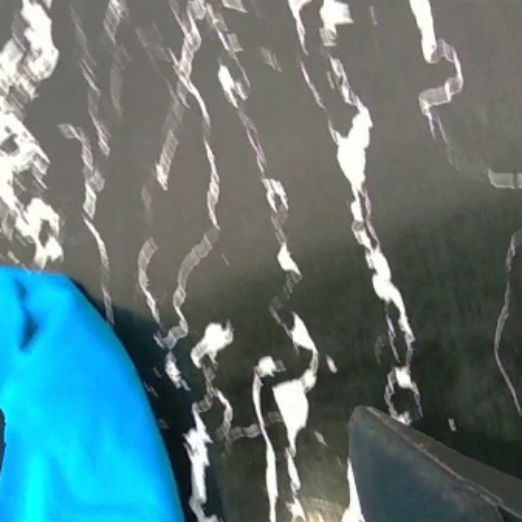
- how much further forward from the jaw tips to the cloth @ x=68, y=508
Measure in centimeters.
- Roughly 3.1 centimeters
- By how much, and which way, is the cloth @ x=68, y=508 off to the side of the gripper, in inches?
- Left by 1.8 inches
